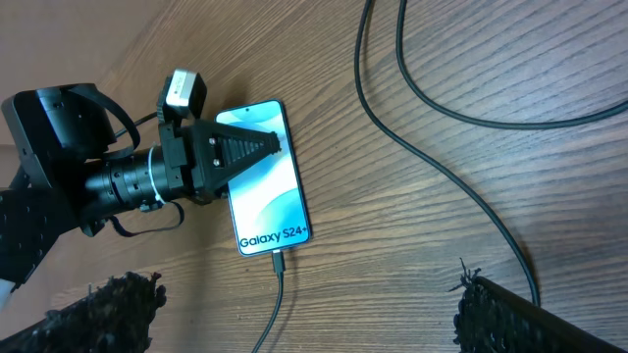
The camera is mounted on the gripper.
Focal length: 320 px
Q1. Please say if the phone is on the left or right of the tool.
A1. left

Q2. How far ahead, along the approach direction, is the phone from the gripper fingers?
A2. 23.3 centimetres

